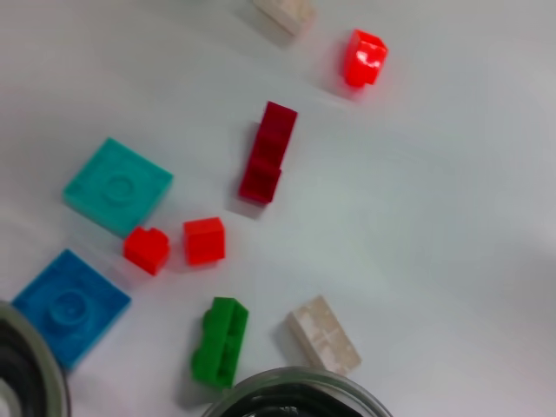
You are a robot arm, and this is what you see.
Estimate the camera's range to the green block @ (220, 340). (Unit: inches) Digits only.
8.1
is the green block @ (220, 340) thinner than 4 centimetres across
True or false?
true
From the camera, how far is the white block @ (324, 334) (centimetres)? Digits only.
21.6
